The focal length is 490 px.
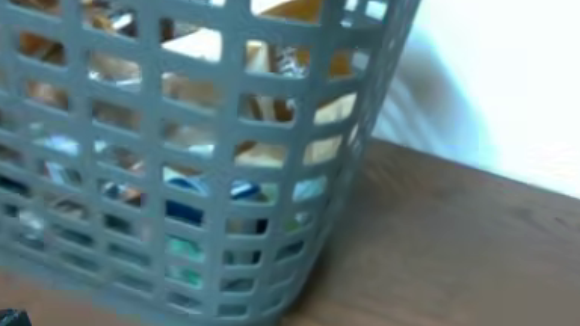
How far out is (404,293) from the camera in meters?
0.393

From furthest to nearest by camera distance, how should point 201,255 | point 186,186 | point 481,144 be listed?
1. point 481,144
2. point 201,255
3. point 186,186

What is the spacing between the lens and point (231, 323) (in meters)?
0.294

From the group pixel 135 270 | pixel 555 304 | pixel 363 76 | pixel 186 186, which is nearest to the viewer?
pixel 363 76

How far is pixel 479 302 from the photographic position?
1.293 feet

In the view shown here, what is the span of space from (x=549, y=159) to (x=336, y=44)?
49.3 centimetres

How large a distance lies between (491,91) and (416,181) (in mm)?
146

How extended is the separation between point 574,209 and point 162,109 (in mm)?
524

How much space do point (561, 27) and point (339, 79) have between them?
43.2 cm

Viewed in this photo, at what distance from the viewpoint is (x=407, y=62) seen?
59.3cm

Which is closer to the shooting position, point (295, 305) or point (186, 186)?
point (186, 186)

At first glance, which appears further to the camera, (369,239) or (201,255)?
(369,239)

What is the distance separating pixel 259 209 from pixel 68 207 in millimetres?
116

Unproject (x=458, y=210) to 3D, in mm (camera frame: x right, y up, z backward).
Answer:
(182, -51, -514)

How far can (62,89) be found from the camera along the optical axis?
24.0 cm

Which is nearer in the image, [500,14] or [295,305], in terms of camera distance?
[295,305]

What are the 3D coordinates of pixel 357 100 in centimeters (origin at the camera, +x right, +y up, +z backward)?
(3.2, 2.9, -22.6)

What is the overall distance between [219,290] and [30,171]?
11.7cm

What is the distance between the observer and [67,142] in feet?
0.823

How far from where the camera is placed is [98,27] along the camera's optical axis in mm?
211

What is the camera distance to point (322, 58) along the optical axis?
19.2 cm

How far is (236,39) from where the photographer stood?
18.7 cm

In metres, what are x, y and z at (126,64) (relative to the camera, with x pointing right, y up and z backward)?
(-0.071, 0.043, -0.220)
